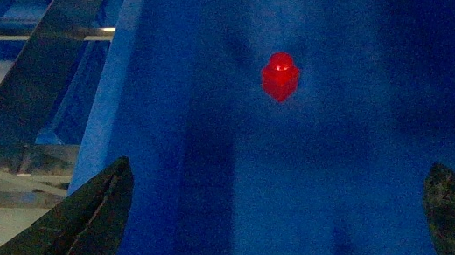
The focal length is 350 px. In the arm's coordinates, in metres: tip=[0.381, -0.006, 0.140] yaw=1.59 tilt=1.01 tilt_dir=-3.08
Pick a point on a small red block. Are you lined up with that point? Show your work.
Small red block: at (280, 76)
Going straight down, the gripper lands at: (273, 242)
Offset right in the image ≈ 0.010 m
Offset up in the image ≈ 0.169 m
Image right, in the arm's axes = (cos(yaw), sin(yaw)) = (cos(1.59), sin(1.59)) = (-0.019, 1.000)
Image up, in the arm's axes = (-sin(yaw), cos(yaw)) = (-1.000, -0.019)
Move = offset right × image right + offset up × image up = 0.010 × (-0.019, 1.000) + 0.169 × (-1.000, -0.019) = (-0.169, 0.007) m
New position = tip + move = (0.381, -0.006) + (-0.169, 0.007) = (0.212, 0.001) m
Length of the move = √((-0.169)² + 0.007²) = 0.169 m
Lined up (within 0.02 m)? 0.169 ≥ 0.02, so no
